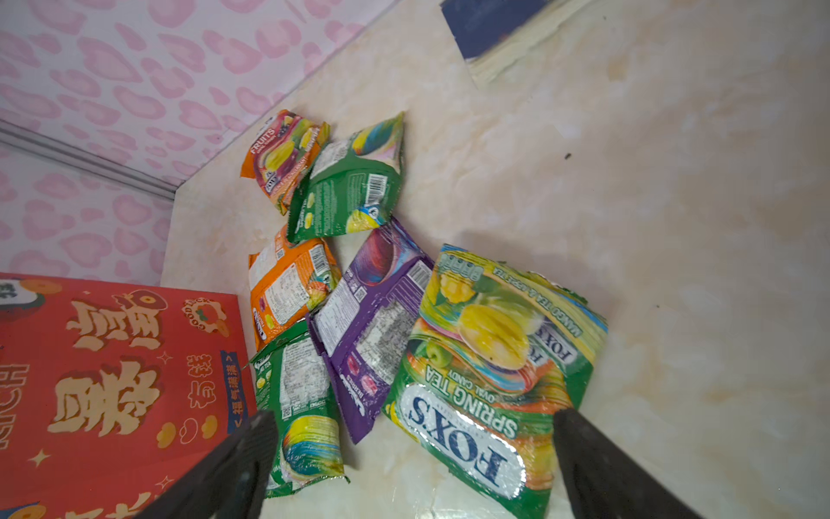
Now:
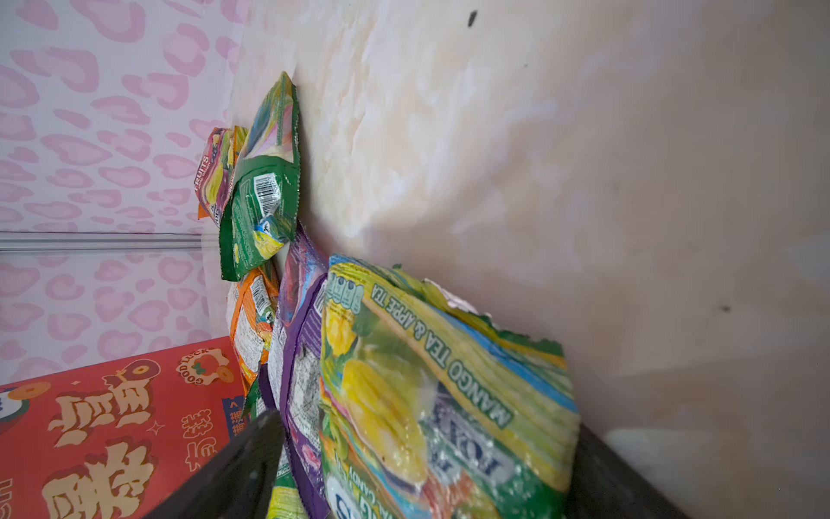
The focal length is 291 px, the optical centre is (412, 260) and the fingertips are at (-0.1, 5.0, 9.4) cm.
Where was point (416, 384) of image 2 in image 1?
[529, 317]
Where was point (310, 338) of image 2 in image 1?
[401, 295]
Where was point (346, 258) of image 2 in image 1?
[463, 249]
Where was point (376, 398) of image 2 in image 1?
[494, 325]
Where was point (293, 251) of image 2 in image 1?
[383, 234]
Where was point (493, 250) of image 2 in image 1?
[557, 267]
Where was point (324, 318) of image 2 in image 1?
[438, 281]
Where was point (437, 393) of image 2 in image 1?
[543, 321]
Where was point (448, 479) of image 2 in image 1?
[539, 363]
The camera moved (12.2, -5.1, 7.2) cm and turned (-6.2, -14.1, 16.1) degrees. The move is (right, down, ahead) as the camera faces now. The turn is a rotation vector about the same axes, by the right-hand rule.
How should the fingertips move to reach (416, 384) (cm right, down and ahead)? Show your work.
Match in image 1: (529, 317)
Lens distortion: small
Without the rotation = (529, 317) rotated by (6.2, 14.1, -16.1) degrees = (630, 241)
Shift in x = 630 - 416 = 214 px
Pixels from centre = 630 - 412 = 218 px
Depth = (focal length * move right - pixels from centre * move ahead) / shift = (291 * 12.2 - 218 * 7.2) / 214 = (3550.2 - 1569.6) / 214 = 1980.6 / 214 = 9.3 cm
Right of the camera ≈ 0.1 cm
Down from the camera ≈ 3.7 cm
Offset = (right, down, depth) - fingertips = (0.1, 3.7, 9.3) - (-0.1, 5.0, 9.4) = (0.2, -1.3, -0.1) cm
Between the fingers? maybe
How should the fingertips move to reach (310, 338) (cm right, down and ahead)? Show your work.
Match in image 1: (401, 295)
Lens distortion: small
Without the rotation = (401, 295) rotated by (6.2, 14.1, -16.1) degrees = (478, 256)
Shift in x = 478 - 310 = 168 px
Pixels from centre = 478 - 412 = 66 px
Depth = (focal length * move right - pixels from centre * move ahead) / shift = (291 * 12.2 - 66 * 7.2) / 168 = (3550.2 - 475.2) / 168 = 3075 / 168 = 18.3 cm
Right of the camera ≈ -6.4 cm
Down from the camera ≈ 4.6 cm
Offset = (right, down, depth) - fingertips = (-6.4, 4.6, 18.3) - (-0.1, 5.0, 9.4) = (-6.3, -0.4, 8.9) cm
Between the fingers? no
